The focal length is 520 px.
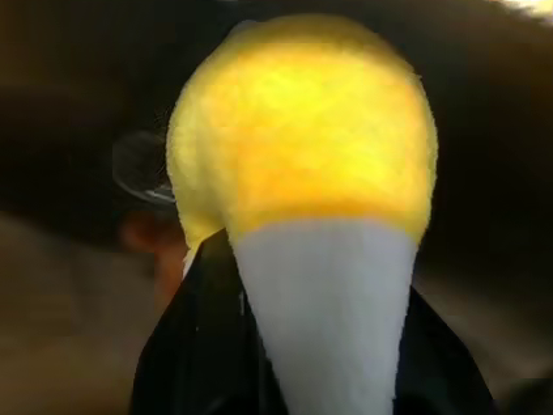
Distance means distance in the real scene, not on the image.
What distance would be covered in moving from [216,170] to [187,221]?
0.089ft

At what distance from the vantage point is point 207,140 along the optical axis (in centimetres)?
7.2

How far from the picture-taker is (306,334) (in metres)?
0.06

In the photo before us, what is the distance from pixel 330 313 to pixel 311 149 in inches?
0.75

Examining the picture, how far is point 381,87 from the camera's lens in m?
0.07

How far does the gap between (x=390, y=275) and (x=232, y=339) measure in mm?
20

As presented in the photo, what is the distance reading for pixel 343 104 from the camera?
2.52 inches

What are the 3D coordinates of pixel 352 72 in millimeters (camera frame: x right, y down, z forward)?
(10, -17, 66)

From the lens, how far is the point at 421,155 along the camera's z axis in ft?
0.22

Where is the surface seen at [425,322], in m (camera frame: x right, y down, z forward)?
(0.018, 0.014, 0.065)

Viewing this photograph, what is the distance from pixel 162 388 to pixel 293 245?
0.071ft

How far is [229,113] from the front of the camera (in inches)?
2.64

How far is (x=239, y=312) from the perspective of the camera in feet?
0.20

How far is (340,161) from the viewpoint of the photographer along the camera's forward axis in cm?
6.1

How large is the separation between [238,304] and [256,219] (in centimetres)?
1.1

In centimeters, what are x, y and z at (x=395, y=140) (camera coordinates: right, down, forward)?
(1.4, -0.8, 6.4)

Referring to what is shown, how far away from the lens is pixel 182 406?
55 mm

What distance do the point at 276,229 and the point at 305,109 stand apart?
0.02 meters
